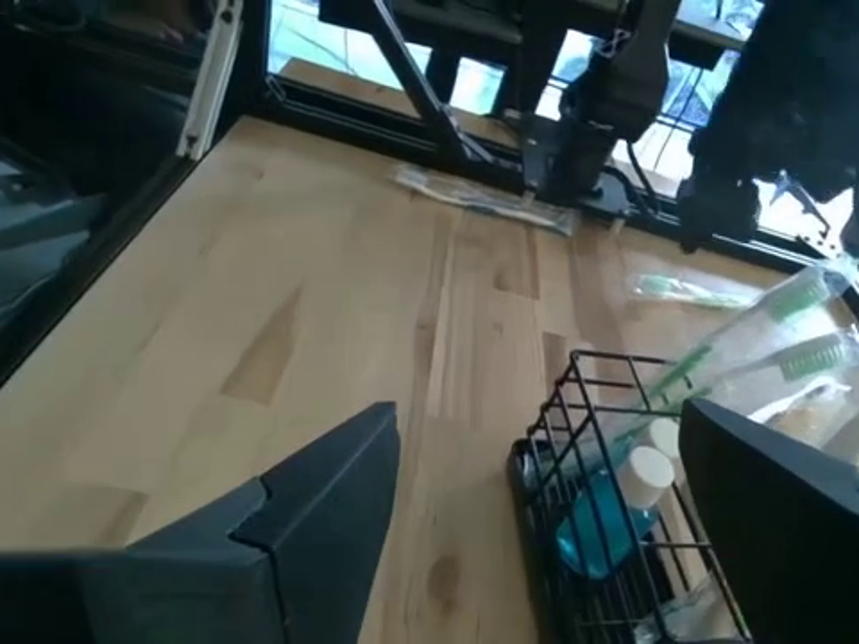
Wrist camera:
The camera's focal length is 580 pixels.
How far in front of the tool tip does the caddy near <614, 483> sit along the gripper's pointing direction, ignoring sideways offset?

12.7 centimetres

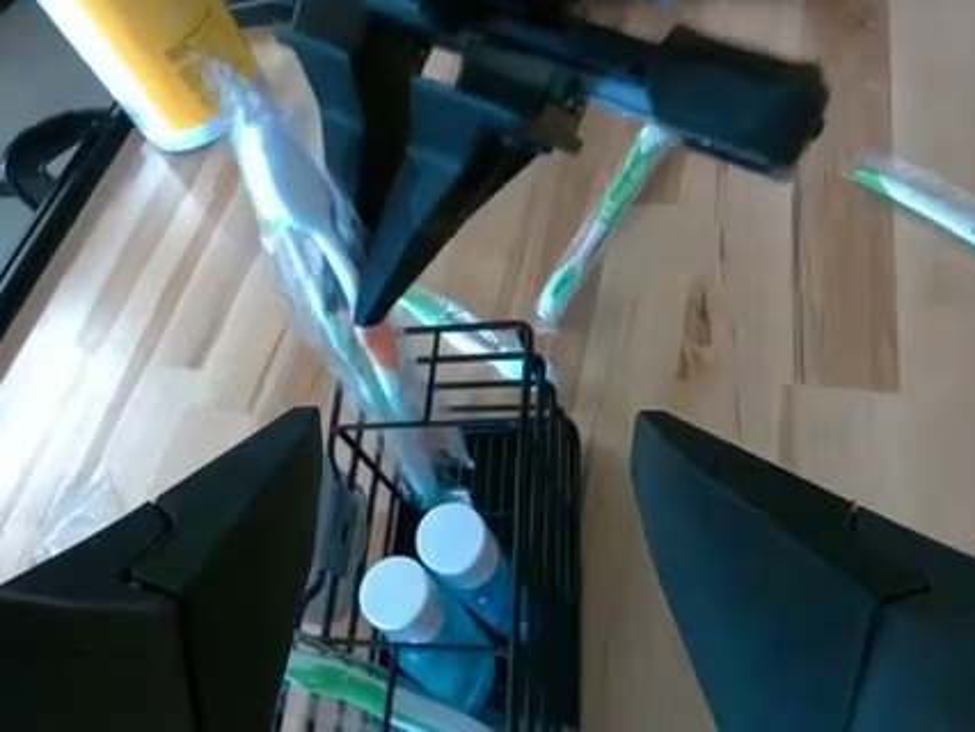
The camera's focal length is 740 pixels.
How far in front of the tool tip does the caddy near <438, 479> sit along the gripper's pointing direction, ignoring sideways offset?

16.0 centimetres

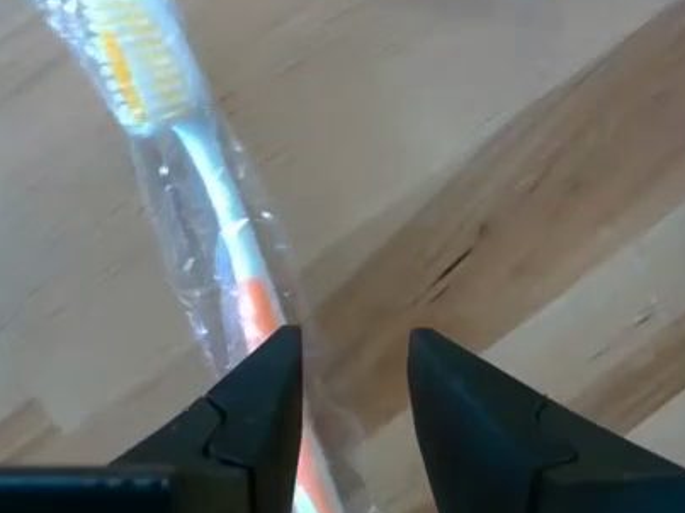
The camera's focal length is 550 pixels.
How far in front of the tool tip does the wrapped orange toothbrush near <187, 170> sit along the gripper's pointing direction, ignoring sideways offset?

2.4 centimetres

